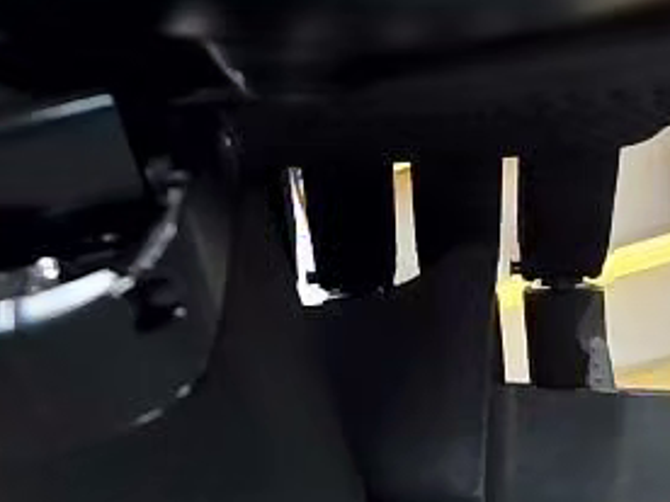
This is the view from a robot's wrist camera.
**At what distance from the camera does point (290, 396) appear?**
6.7 centimeters, roughly.

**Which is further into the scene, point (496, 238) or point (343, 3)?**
Probably point (496, 238).

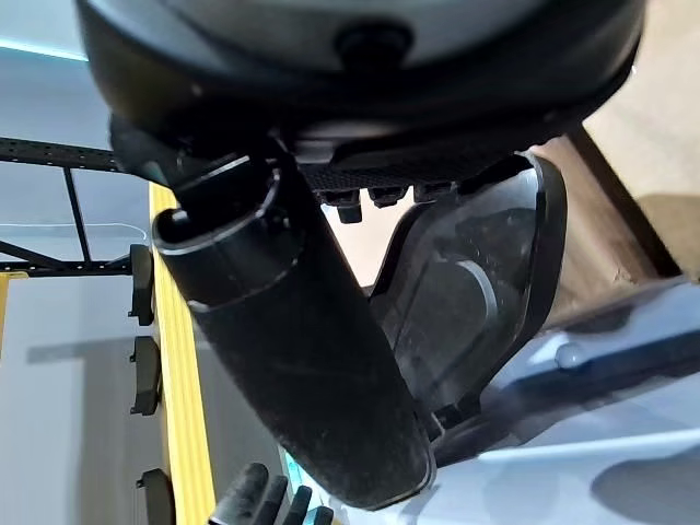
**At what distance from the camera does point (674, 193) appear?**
15.6 centimeters, roughly.

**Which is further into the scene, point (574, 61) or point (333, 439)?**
Probably point (333, 439).

